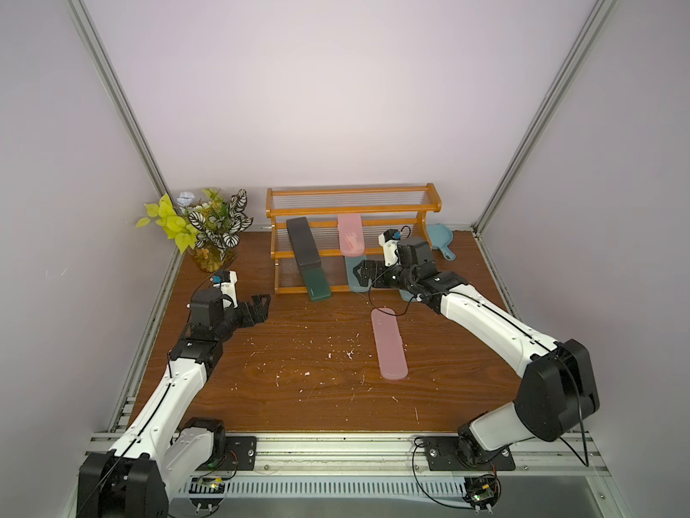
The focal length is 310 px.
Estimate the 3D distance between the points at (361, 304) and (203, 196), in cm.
61.9
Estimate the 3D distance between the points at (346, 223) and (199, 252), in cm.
49.3
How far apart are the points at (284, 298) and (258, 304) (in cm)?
29.5
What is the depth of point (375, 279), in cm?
75.9
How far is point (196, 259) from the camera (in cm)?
107.0
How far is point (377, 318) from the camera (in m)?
0.96
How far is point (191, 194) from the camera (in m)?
0.97
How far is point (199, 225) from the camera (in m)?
0.89
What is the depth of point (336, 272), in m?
1.05
